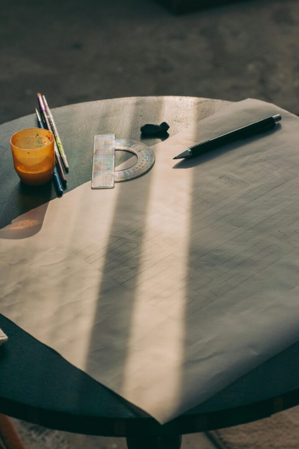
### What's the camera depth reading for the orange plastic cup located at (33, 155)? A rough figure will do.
About 93 cm.

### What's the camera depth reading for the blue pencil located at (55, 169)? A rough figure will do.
About 96 cm.

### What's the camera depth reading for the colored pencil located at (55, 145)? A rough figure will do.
About 99 cm.

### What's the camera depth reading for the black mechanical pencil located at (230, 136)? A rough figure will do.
About 99 cm.

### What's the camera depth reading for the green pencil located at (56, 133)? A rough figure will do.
About 101 cm.

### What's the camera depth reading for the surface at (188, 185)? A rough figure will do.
About 92 cm.

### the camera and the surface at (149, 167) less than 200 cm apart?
Yes.

